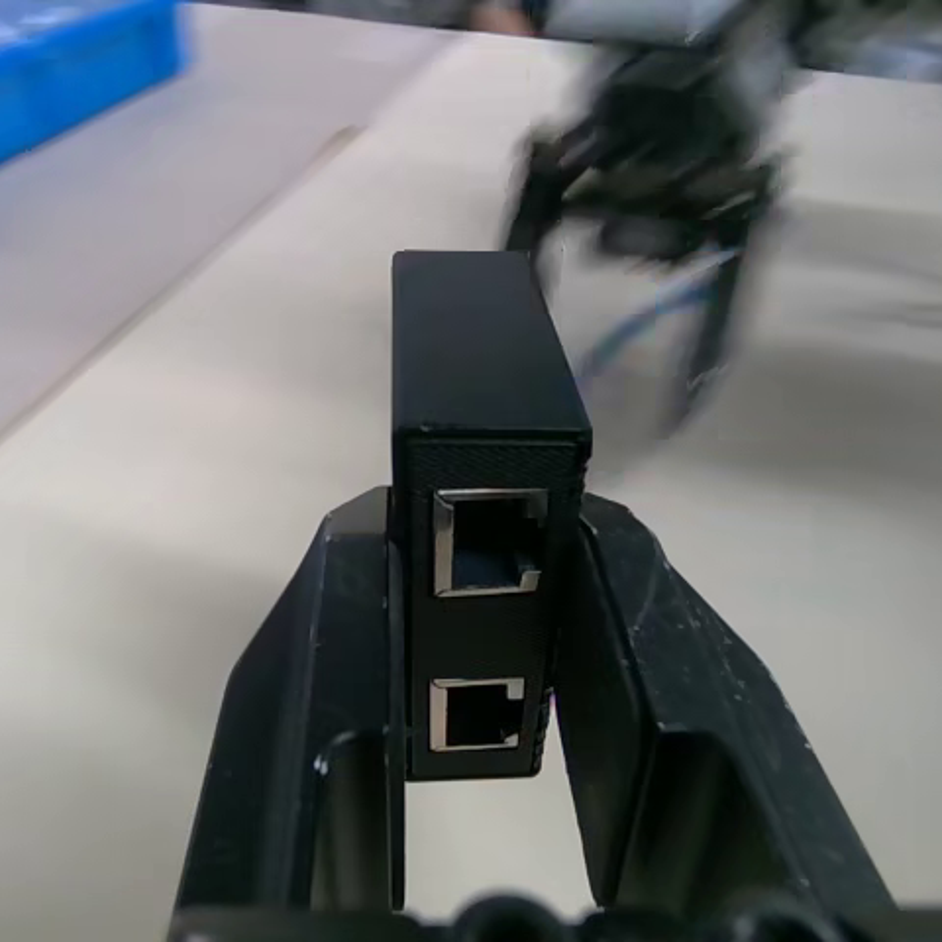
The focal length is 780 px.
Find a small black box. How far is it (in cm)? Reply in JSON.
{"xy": [489, 420], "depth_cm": 7.4}
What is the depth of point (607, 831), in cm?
6.9
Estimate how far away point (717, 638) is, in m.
0.07
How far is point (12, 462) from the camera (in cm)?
26.2
